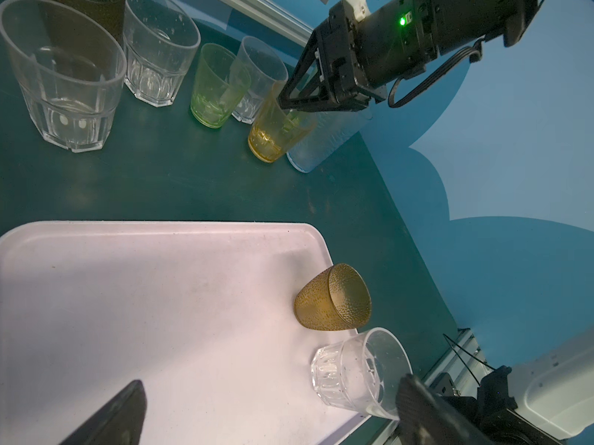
Q1. to reach the short brown dimpled plastic tumbler do the jaws go right? Return a boolean.
A1. True

Q2. How far must I push the gripper forward so the fingertips line up with the tray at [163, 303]?
A2. 137 millimeters.

Q3. Determine if the tray is positioned left of the end effector. Return a boolean.
A3. True

Q4. From the fingertips, how far forward (along the gripper axis) is the short brown dimpled plastic tumbler?
A4. 156 millimeters.

